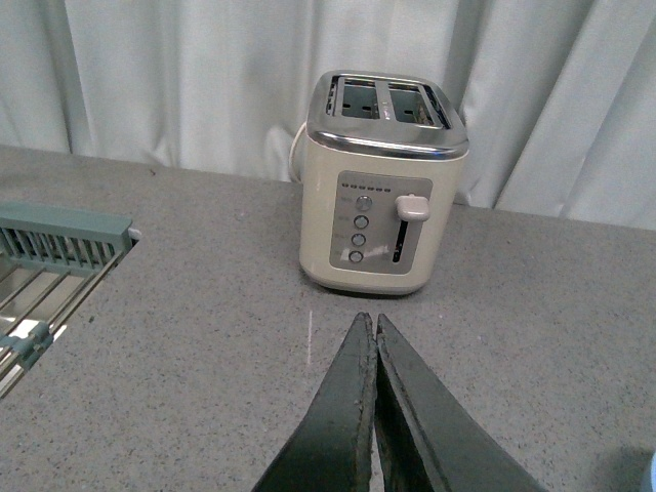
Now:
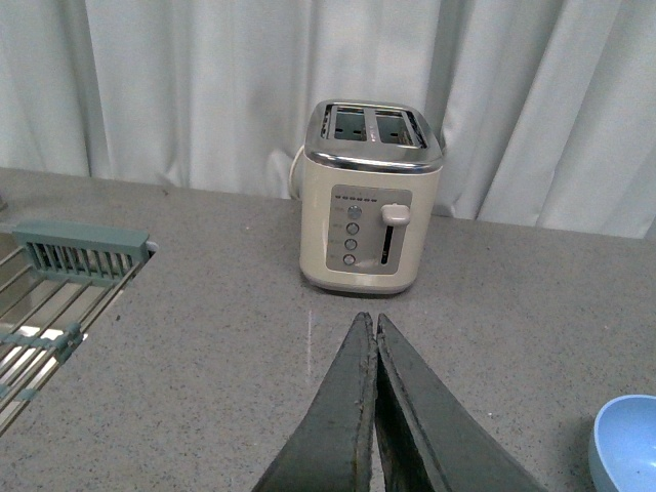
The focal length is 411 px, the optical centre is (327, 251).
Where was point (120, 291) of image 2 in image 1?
[98, 284]
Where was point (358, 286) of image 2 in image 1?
[365, 286]
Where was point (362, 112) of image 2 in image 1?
[373, 85]
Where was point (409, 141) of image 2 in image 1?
[428, 121]
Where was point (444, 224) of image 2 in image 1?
[459, 214]
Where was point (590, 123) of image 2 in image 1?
[631, 102]
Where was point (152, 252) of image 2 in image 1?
[135, 241]
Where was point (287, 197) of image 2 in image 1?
[287, 179]
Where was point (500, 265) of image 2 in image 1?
[522, 262]
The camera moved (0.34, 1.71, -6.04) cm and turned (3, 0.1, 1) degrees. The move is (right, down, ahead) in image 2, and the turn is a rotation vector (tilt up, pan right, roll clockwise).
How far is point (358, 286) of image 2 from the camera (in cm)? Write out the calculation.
In image 1: (365, 286)
Lens distortion: small
Without the rotation = (365, 286) rotated by (-3, -0.1, -1) degrees = (365, 307)
Disparity in y = 307 - 286 = 21 px
Pixels from centre = 307 - 251 = 56 px
Depth = (focal length × move down - pixels from centre × move ahead) / disparity = (411 × 1.71 - 56 × (-6.04)) / 21 = (702.81 - (-338.24)) / 21 = 1041.05 / 21 = 49.6 cm
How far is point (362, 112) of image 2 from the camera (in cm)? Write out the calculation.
In image 1: (373, 85)
Lens distortion: small
Without the rotation = (373, 85) rotated by (-3, -0.1, -1) degrees = (369, 109)
Disparity in x = 369 - 362 = 7 px, too small to triangulate
Estimated depth ≈ 55.2 cm
